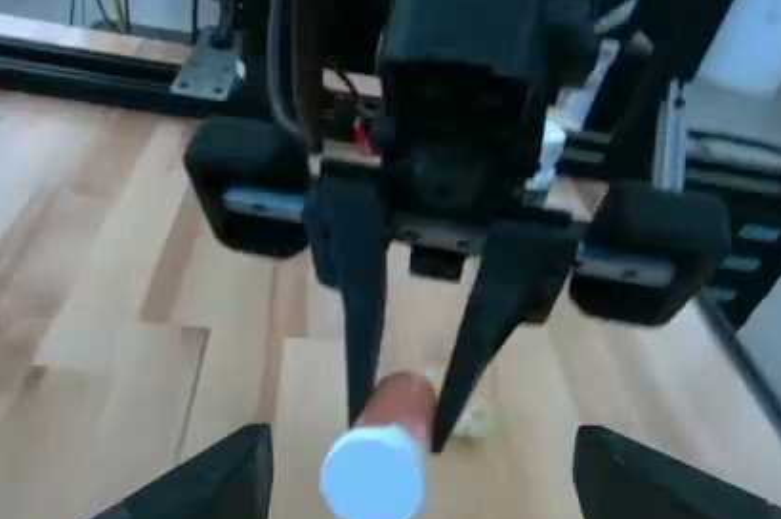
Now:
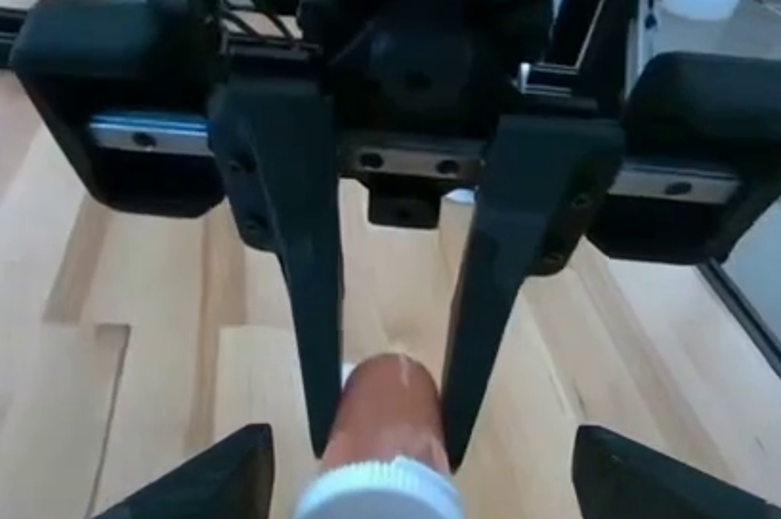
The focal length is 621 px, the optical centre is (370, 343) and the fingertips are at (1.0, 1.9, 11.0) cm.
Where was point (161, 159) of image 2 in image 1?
[268, 220]
